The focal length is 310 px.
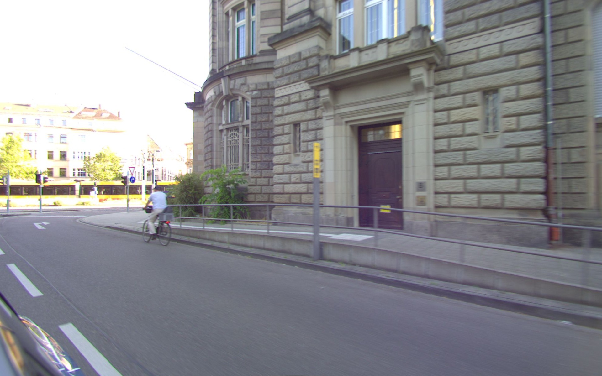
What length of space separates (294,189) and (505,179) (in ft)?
19.9

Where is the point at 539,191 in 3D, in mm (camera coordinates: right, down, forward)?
(5301, 93, 6820)

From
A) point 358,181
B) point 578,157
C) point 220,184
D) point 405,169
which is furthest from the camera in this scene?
point 220,184

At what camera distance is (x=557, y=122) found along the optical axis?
7.37 meters

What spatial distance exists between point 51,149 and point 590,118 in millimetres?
80651

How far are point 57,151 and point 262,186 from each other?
69841mm

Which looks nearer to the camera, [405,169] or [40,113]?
[405,169]

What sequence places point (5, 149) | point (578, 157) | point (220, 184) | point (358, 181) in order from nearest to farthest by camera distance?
point (578, 157), point (358, 181), point (220, 184), point (5, 149)

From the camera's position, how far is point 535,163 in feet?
22.3

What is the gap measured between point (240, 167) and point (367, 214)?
22.2 feet

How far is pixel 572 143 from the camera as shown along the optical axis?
7.24 metres

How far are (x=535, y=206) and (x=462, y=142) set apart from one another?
2055 millimetres

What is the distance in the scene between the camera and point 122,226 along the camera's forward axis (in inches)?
574

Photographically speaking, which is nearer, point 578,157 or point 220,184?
point 578,157

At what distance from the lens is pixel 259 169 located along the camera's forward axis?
45.2 ft

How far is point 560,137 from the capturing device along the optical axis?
7323 millimetres

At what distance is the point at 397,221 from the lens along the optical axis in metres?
9.37

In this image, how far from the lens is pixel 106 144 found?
219 feet

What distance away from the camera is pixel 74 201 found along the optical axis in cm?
4007

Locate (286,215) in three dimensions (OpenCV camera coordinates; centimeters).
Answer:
(-35, 98, 1091)

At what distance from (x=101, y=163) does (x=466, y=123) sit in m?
65.9

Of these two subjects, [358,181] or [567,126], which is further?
[358,181]

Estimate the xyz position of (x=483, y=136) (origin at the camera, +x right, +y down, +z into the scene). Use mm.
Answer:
(4497, -1188, 7497)
